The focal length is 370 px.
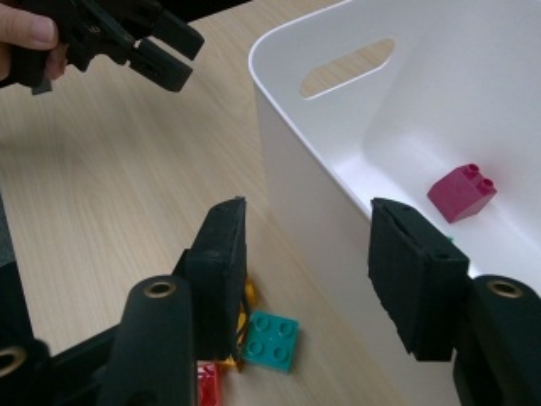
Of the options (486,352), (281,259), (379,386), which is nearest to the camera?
(486,352)

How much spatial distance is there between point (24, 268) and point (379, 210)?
307 mm

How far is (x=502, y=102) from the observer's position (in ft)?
0.850

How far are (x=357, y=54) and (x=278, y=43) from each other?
0.817ft

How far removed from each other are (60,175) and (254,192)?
18.6 cm

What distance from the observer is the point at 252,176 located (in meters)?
0.336

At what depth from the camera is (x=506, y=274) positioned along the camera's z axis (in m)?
0.270

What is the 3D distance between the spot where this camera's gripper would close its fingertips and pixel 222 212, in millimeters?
30

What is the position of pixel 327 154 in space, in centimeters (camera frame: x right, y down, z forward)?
(5.0, -4.2, 32.1)

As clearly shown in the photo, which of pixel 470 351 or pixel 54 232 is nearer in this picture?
pixel 470 351

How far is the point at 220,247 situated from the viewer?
7.5cm

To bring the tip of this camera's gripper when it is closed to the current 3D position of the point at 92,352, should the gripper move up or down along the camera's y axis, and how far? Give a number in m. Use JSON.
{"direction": "down", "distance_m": 0.019}

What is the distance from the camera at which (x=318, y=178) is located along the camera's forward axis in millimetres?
164

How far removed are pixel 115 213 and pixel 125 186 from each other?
0.029m

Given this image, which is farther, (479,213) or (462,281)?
(479,213)

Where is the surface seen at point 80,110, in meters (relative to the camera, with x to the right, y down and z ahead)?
(-0.204, -0.099, 0.396)

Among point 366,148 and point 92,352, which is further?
point 366,148

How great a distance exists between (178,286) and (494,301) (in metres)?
0.057

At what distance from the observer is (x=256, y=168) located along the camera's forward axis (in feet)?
1.119

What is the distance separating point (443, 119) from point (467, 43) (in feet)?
0.216

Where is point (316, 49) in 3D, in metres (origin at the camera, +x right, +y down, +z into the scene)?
(0.029, -0.096, 0.230)

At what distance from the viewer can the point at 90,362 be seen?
63 mm

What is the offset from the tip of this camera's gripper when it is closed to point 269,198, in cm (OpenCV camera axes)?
(-1.1, -1.0, 17.7)

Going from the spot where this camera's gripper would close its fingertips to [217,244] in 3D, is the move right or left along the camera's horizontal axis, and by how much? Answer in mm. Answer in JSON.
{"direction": "left", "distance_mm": 22}

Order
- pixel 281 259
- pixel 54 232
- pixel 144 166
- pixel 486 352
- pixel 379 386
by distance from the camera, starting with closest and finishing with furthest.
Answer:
pixel 486 352 → pixel 379 386 → pixel 281 259 → pixel 54 232 → pixel 144 166

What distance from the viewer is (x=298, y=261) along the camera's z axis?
28.8 cm

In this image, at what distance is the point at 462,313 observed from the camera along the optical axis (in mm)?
72
